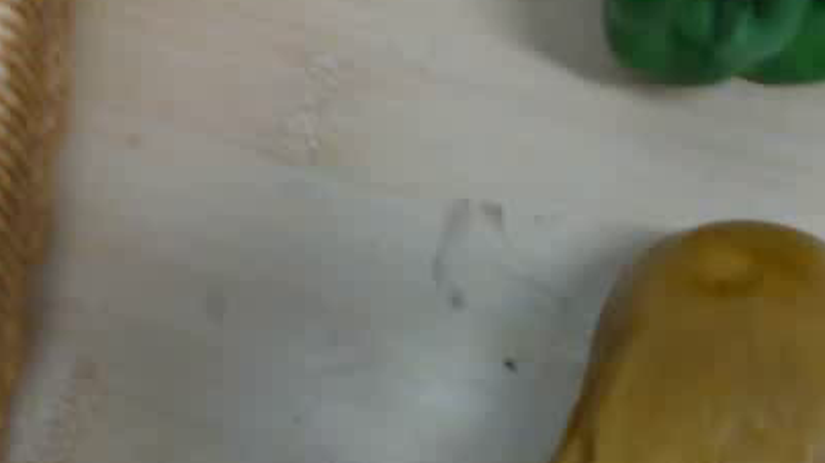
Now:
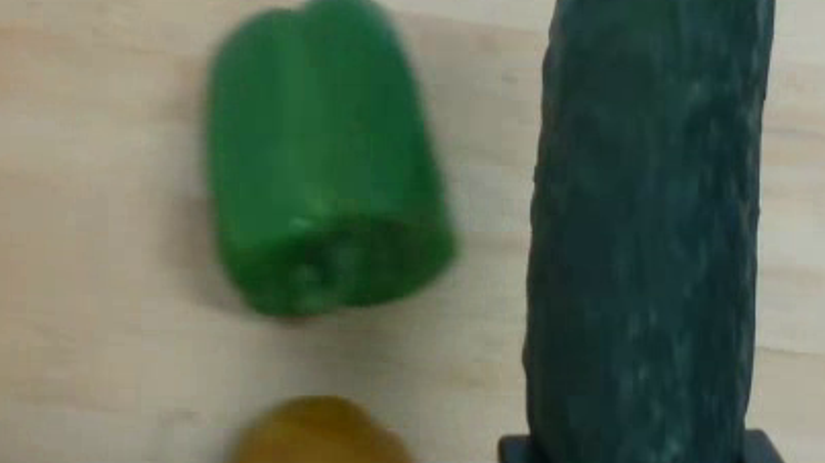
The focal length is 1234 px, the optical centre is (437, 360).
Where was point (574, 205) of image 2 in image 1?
out of view
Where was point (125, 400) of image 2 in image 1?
[404, 175]
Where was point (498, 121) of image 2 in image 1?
out of view
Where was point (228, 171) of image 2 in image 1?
out of view
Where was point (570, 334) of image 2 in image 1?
out of view
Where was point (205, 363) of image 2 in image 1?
[527, 137]
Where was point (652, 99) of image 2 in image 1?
out of view
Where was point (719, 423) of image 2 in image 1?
out of view
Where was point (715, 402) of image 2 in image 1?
out of view
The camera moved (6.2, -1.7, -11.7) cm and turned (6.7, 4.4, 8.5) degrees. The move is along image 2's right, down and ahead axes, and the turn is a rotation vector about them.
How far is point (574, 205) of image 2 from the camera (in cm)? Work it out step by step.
Match in image 1: out of view, so can't triangulate
Depth by eye ≈ 17.4 cm
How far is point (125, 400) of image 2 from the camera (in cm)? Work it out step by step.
Match in image 1: (404, 175)
Lens distortion: small
Corrected for the turn = (404, 175) rotated by (-6.7, -4.4, -8.5) degrees = (294, 333)
Shift in x = 294 − 125 = 169 px
Pixels from centre = 294 − 437 = -143 px
Depth = (focal length × move right − pixels from centre × move ahead) / shift = (1234 × 6.2 − (-143) × (-11.7)) / 169 = (7650.8 − 1673.1) / 169 = 5977.7 / 169 = 35.4 cm
